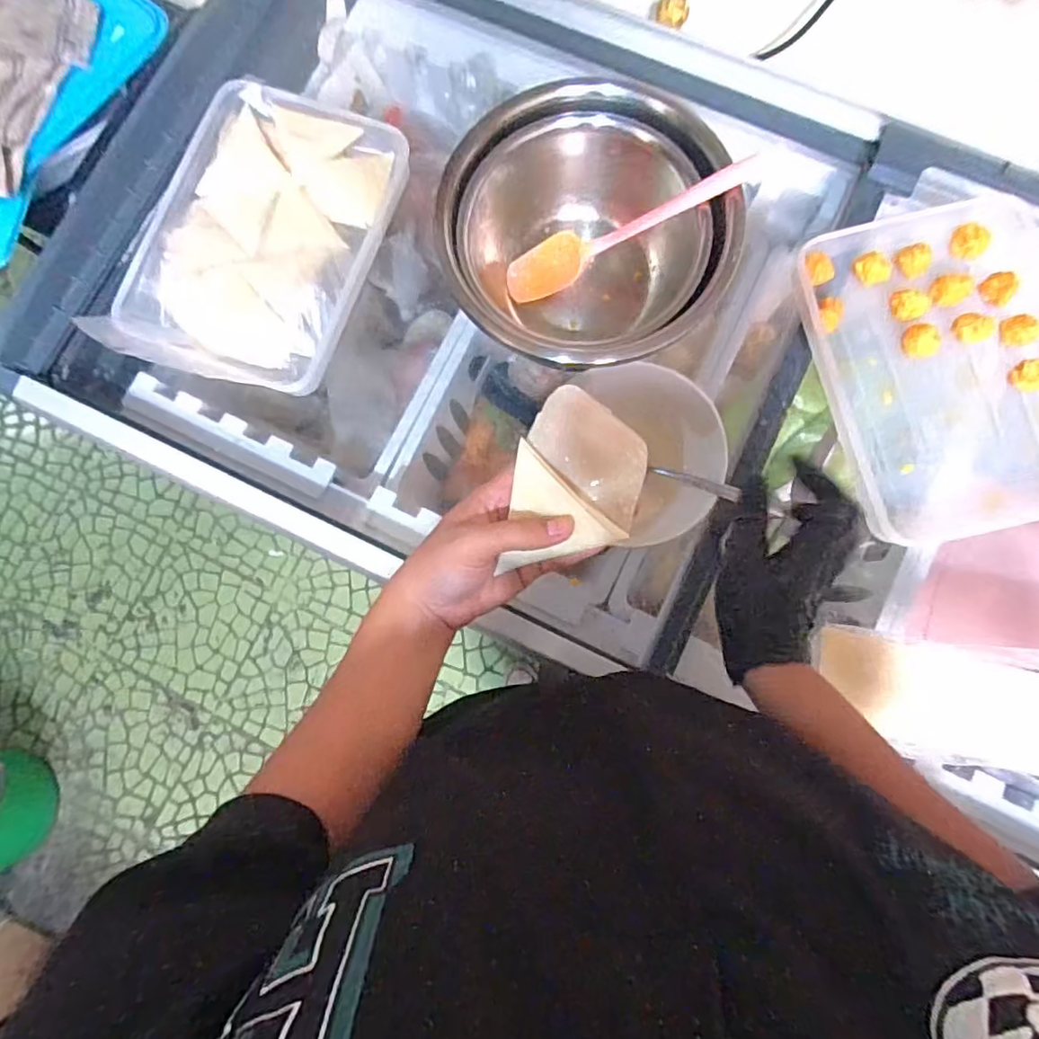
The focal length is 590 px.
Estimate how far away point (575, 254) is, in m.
0.529
